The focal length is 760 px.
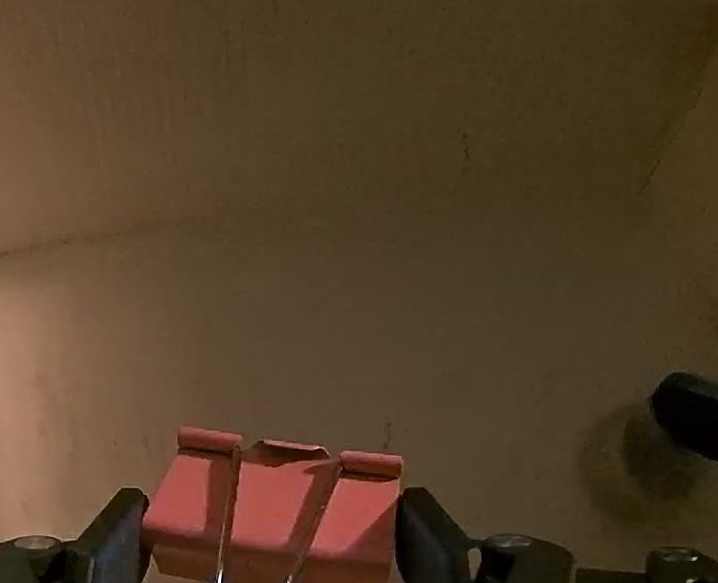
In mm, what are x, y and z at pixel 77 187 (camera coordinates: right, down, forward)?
(-87, -33, 226)

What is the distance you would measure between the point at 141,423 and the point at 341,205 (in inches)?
4.07

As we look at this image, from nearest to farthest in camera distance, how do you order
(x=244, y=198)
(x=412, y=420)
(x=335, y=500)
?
(x=335, y=500)
(x=412, y=420)
(x=244, y=198)

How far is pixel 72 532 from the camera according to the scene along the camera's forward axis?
198mm

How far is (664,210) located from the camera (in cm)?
29.0

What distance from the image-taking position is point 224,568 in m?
0.136

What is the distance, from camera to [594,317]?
261 mm

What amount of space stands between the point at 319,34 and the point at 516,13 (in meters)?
0.061

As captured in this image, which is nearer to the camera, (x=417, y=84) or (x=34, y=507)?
(x=34, y=507)

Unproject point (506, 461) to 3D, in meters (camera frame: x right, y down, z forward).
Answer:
(0.046, 0.052, 0.230)

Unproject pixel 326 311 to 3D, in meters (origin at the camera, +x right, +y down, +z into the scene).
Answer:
(-0.010, 0.007, 0.246)

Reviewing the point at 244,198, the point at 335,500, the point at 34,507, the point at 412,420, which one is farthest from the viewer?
the point at 244,198

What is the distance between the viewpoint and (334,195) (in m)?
0.267

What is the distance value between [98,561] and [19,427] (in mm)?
124

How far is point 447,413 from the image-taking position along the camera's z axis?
0.771 feet

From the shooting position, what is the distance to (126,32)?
18.5cm

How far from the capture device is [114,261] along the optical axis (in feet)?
0.799

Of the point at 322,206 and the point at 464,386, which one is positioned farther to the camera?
the point at 322,206

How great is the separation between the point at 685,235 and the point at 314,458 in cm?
19.8

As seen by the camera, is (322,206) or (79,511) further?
(322,206)

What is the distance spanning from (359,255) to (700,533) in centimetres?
14.9

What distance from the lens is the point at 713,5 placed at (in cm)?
22.9

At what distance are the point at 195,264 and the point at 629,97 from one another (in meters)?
0.166
